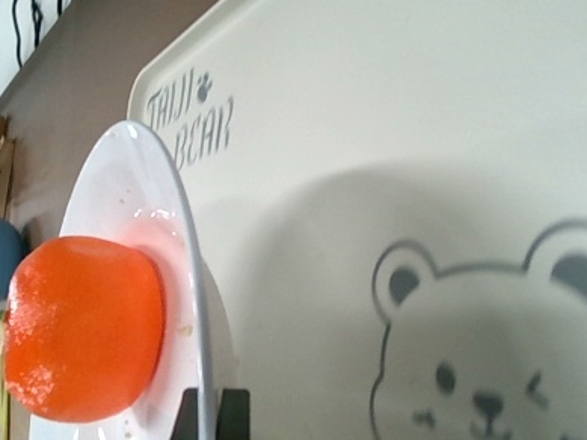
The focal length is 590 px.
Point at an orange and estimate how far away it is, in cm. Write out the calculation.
Location: (85, 297)
Opposite edges: (75, 421), (92, 238)
Apparent size = √((92 − 75)² + (421 − 238)²) = 184 px
Physical size ≈ 6.6 cm
Distance from the camera = focal length × physical size ÷ apparent size = 590 × 6.6 ÷ 184 = 21.2 cm
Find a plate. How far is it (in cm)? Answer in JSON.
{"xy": [129, 199], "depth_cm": 23.1}
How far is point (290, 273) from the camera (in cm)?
29.2
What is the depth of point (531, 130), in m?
0.19
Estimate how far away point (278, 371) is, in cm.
29.5
